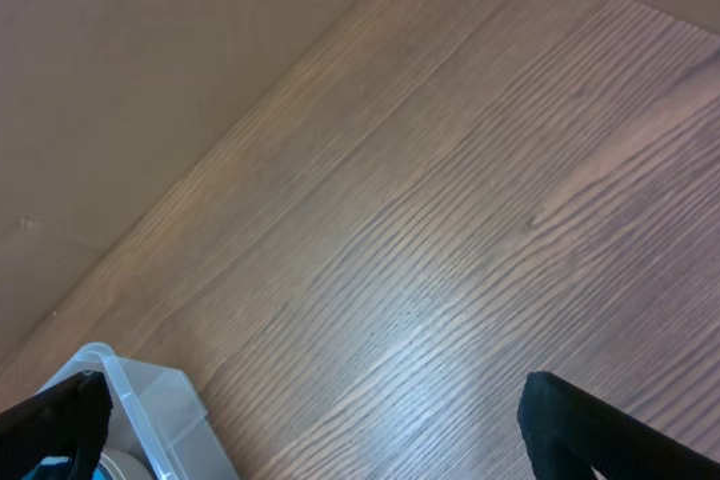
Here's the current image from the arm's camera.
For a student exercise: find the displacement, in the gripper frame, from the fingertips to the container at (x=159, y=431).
left: 134 millimetres; down: 245 millimetres; forward: 205 millimetres
